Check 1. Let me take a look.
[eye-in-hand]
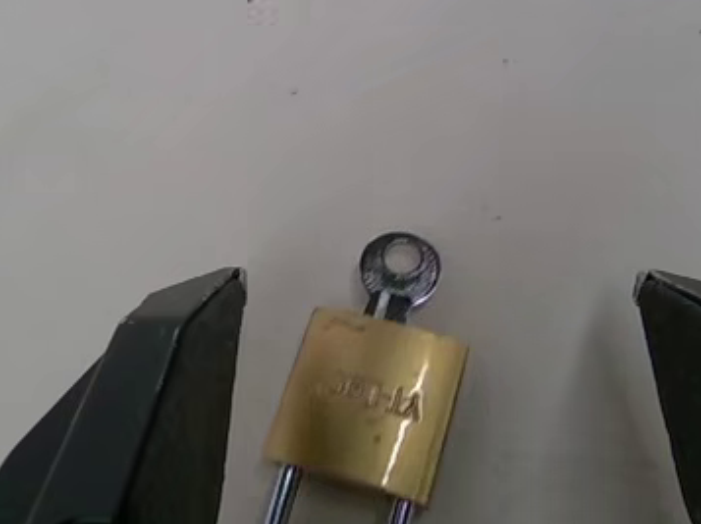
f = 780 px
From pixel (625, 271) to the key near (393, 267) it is 34 mm.
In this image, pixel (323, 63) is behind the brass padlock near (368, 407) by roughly 35 mm.
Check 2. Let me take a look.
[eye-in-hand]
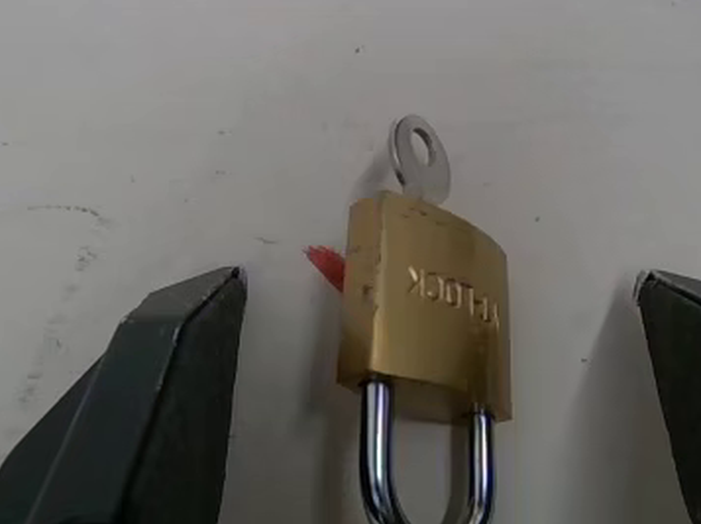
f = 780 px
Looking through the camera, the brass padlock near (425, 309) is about 95 mm away.
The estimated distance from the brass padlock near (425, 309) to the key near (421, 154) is 26 mm.
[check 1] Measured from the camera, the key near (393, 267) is 116 mm away.
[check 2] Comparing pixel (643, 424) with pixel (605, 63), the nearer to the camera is pixel (643, 424).
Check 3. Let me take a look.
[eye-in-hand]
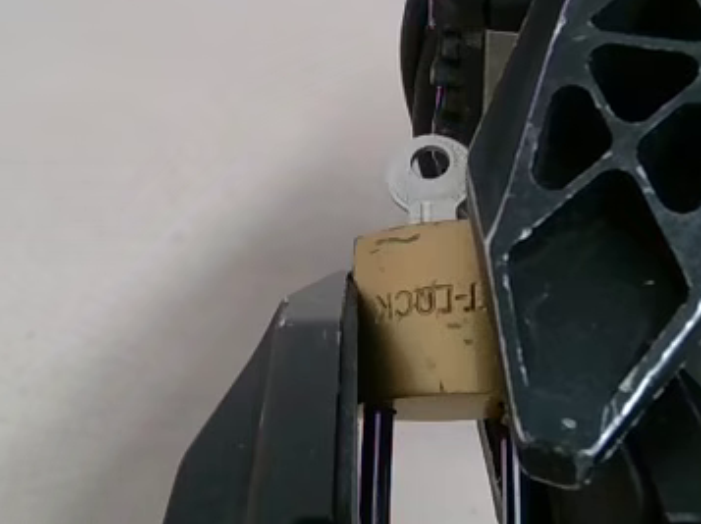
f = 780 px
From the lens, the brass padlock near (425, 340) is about 85 mm away.
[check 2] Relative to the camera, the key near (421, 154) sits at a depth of 110 mm.
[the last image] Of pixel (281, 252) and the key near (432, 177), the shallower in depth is the key near (432, 177).
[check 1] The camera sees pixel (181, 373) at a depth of 79 mm.
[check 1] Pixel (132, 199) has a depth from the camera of 127 mm.
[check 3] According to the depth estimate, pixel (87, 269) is 281 mm from the camera.
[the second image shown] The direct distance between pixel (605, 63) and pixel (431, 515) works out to 76 mm.
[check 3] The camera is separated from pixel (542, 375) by 60 mm.
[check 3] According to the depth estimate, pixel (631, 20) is 79 mm from the camera.
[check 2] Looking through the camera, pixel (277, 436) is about 92 mm away.
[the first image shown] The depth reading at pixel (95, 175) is 130 mm.
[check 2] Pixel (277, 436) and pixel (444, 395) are 21 mm apart.
